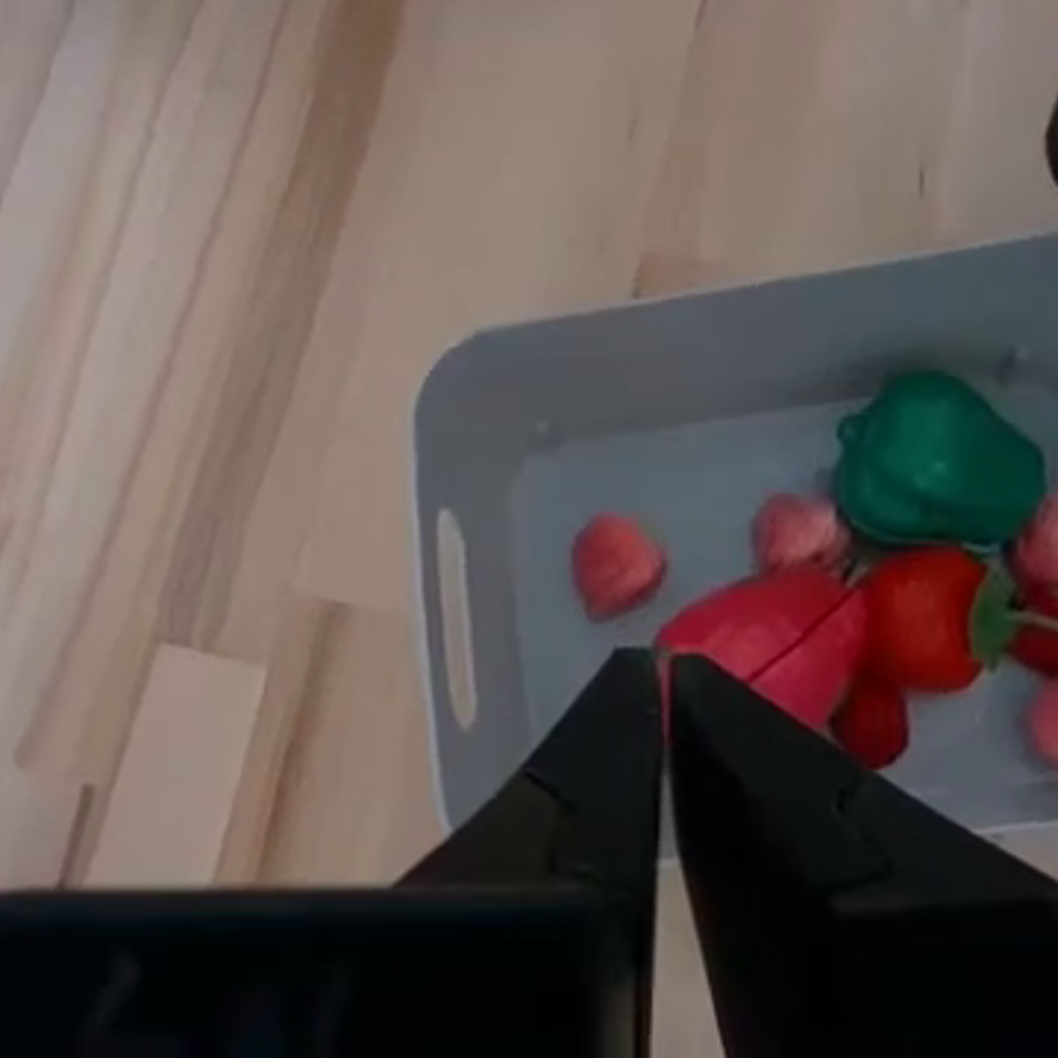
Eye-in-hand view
<question>To set a block down between the green pepper at (936,468) and the red fruit at (615,553) in the image, which side of the red fruit at (615,553) should it go on, right or left?</question>
<answer>Right.</answer>
<question>Counting pixel columns from the left edge, does the red fruit at (615,553) sit in a higher-numbered column than the green pepper at (936,468)?</question>
<answer>No.</answer>
